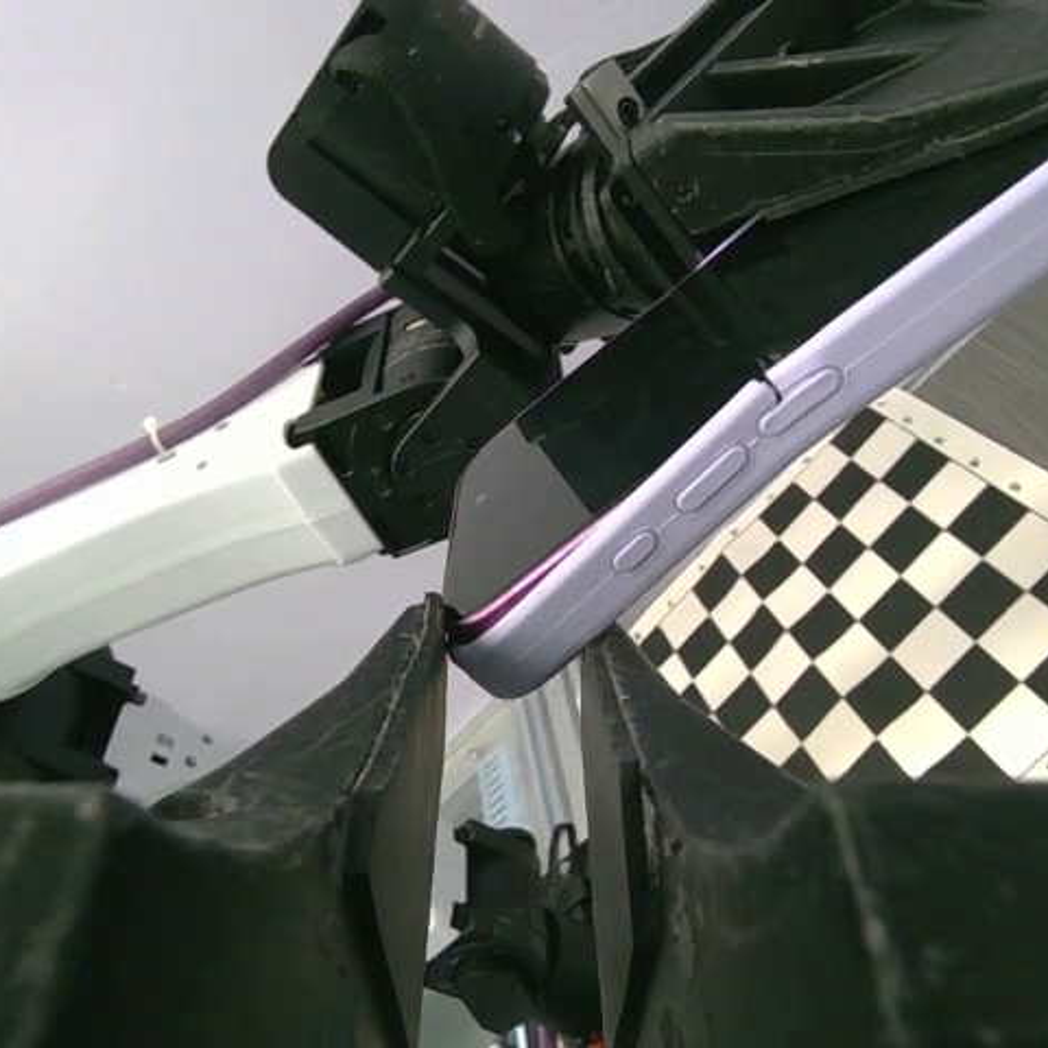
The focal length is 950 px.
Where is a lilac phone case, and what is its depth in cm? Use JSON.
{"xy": [1033, 239], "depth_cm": 11.4}
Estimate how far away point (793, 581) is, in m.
0.637
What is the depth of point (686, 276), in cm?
18.1
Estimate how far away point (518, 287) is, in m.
0.278
